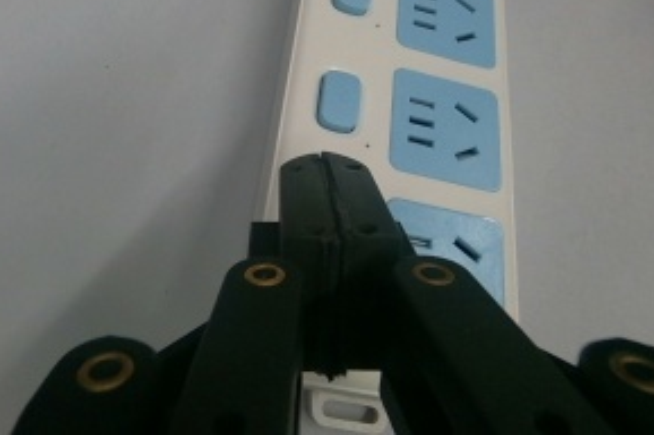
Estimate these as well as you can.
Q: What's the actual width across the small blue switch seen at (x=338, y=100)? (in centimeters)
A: 1.1
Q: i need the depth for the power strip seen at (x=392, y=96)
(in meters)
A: 0.144
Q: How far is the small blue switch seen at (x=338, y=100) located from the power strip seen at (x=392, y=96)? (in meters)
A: 0.018
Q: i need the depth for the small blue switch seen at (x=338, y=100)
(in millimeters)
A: 138
